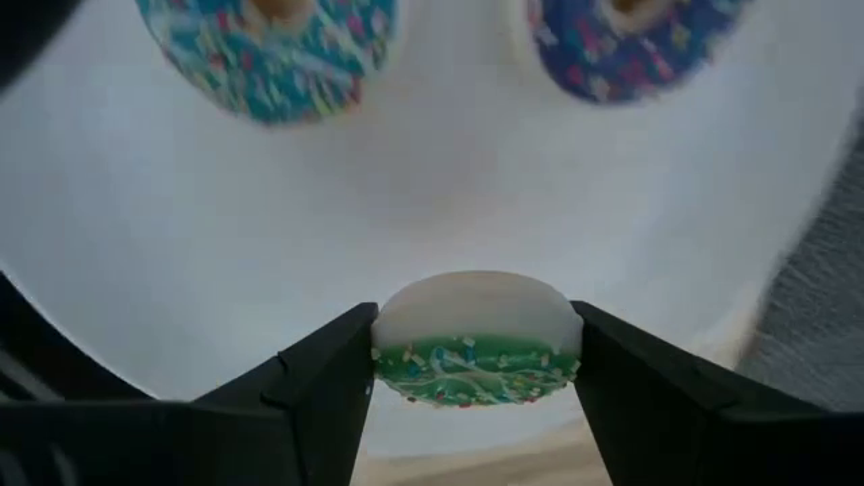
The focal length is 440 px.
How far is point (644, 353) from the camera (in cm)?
7.6
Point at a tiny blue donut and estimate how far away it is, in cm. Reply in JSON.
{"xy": [280, 58], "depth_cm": 8.3}
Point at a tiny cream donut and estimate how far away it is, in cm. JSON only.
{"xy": [478, 330], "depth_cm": 8.1}
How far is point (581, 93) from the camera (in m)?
0.094
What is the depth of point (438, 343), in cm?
8.2
